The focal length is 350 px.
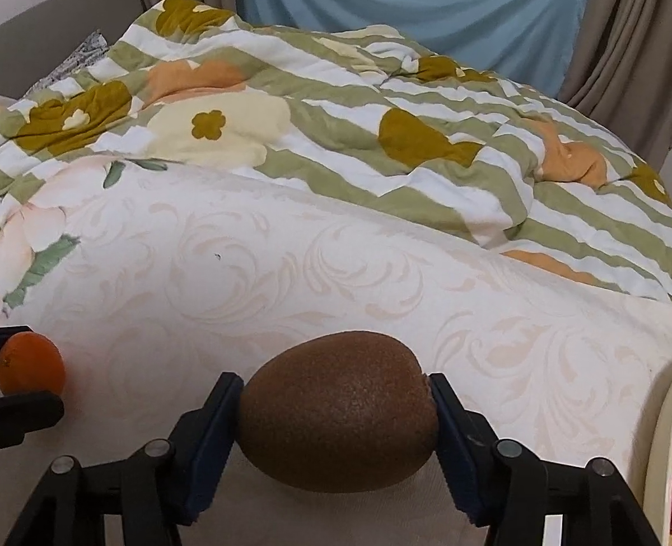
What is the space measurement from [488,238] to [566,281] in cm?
22.6

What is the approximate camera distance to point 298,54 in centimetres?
65.2

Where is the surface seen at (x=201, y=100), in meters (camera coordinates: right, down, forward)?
(-0.252, -0.332, 0.560)

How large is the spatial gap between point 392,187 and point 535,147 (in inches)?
12.28

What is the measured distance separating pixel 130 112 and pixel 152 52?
0.770 feet

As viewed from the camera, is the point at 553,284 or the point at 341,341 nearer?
the point at 341,341

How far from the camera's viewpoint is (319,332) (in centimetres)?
14.8

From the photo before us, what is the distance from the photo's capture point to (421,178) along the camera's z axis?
43.1cm

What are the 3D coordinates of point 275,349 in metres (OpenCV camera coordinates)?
(-0.026, 0.032, 0.142)

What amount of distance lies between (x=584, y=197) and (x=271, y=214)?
0.644 metres

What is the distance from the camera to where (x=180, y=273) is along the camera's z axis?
0.164 m

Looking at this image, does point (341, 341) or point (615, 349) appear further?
point (615, 349)

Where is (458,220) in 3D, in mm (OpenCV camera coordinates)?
(142, -62, 380)

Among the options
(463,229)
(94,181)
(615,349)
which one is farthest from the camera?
(463,229)

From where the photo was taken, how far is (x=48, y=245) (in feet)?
0.570

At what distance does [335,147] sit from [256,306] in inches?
17.53

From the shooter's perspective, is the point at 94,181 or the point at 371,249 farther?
the point at 94,181

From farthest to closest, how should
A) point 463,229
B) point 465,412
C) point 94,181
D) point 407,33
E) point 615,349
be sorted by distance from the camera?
1. point 407,33
2. point 463,229
3. point 94,181
4. point 615,349
5. point 465,412

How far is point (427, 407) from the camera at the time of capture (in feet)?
0.293

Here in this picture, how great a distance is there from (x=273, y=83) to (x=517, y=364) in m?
0.720

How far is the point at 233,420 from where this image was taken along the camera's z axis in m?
0.098

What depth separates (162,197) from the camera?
0.650 ft

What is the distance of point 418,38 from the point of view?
105.4 centimetres
